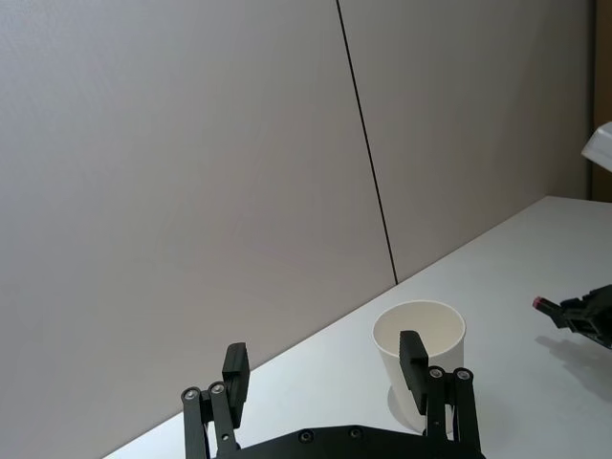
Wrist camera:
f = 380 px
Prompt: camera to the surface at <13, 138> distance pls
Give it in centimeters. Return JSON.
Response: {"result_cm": 34.2}

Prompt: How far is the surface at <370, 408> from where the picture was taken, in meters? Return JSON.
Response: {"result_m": 0.408}

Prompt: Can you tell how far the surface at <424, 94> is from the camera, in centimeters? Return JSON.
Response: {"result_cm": 55.6}

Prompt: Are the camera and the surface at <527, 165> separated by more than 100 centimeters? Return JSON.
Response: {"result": false}

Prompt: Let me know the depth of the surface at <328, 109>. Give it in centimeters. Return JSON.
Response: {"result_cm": 48.7}

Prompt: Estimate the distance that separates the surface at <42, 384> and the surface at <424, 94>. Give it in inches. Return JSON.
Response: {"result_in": 23.7}

